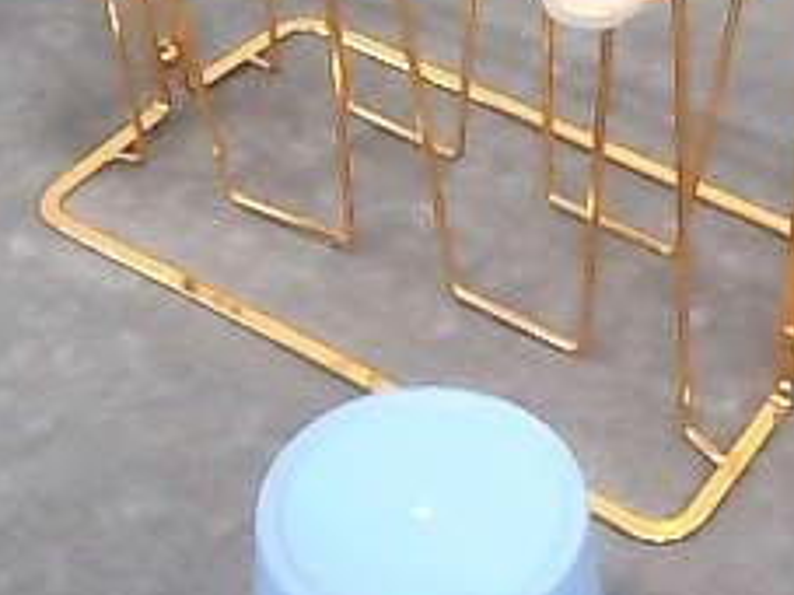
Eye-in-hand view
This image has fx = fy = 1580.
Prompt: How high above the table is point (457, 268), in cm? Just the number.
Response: 0.0

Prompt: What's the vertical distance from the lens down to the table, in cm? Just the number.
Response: 31.7

